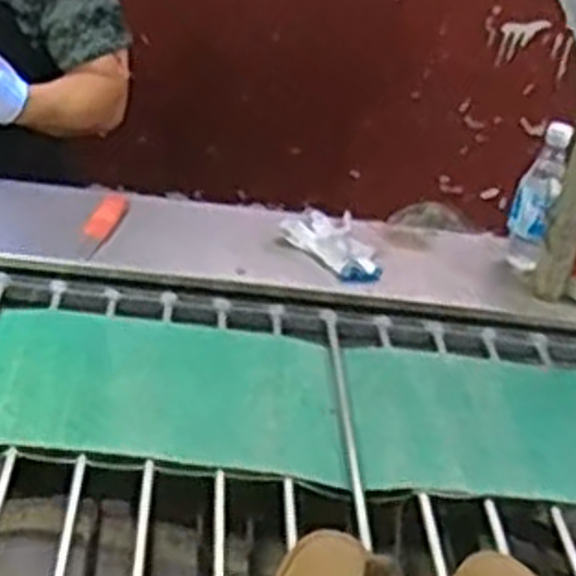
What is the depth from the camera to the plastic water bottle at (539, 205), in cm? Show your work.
Edge pixels: (561, 121), (513, 268)
Physical size parallel to the image plane ≈ 21.8 cm
Size in pixels = sqrt((561 - 513)^2 + (268 - 121)^2) = 155 px
Focal length ≈ 1130 px
Distance from the camera = focal length * physical size / size in pixels = 1130 * 21.8 / 155 = 158.9 cm
